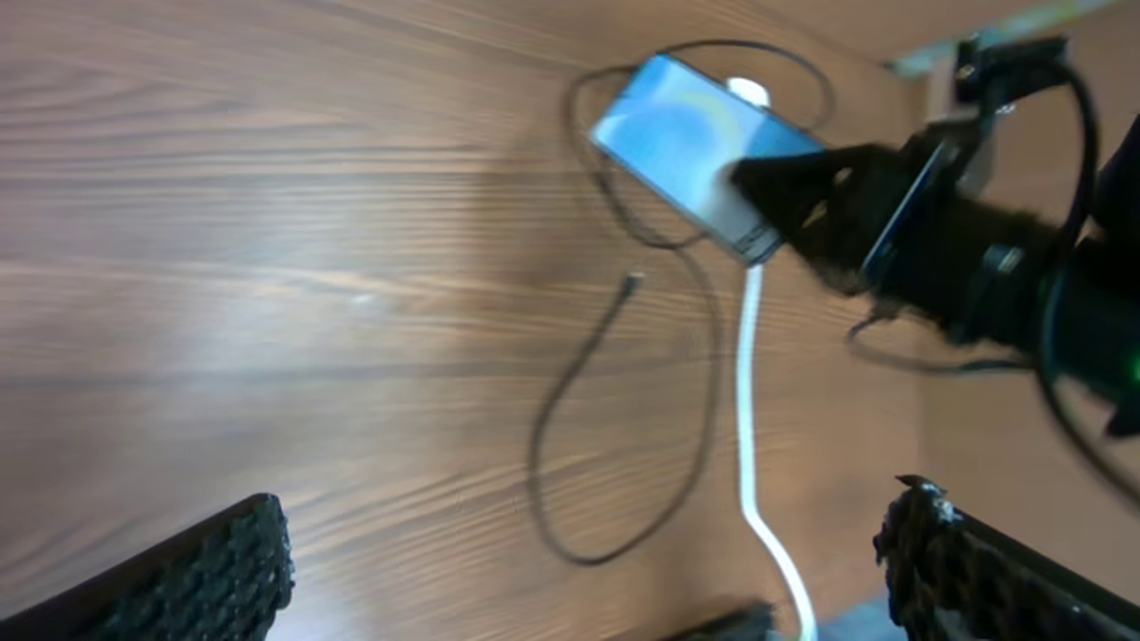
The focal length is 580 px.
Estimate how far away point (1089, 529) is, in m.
0.76
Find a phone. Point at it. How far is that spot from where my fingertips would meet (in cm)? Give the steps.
Where the fingertips would meet: at (565, 526), depth ≈ 9.5 cm
Phone: at (679, 130), depth ≈ 36.5 cm
Ahead = object depth − fingertip depth = 36.5 − 9.5 = 27.0 cm
Right of the fingertips ≈ 6.9 cm
Down from the fingertips ≈ -15.4 cm
Distance = √(ahead² + right² + down²) = √(27.0² + 6.9² + (-15.4)²) = 31.8 cm
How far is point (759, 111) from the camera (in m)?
0.35
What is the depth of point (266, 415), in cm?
41.0
